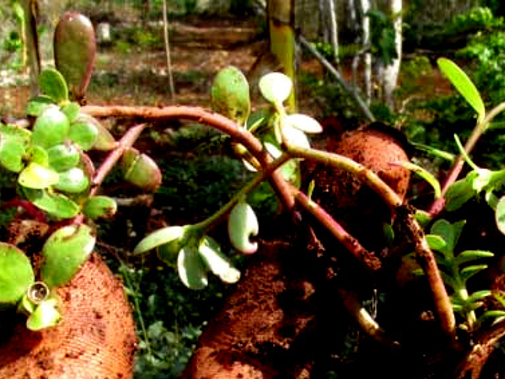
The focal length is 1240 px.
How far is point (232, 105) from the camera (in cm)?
26.0
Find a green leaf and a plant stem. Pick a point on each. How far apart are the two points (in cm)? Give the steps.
Green leaf: pixel (75, 51), depth ≈ 24.3 cm
Plant stem: pixel (205, 121), depth ≈ 24.6 cm
Difference across the image ≈ 2.9 cm
Depth difference = 24.6 − 24.3 = 0.3 cm
Total distance = √(difference across the image² + depth difference²) = √(2.9² + 0.3²) = 2.9 cm
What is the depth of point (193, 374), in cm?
27.7
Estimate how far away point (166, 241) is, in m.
0.264
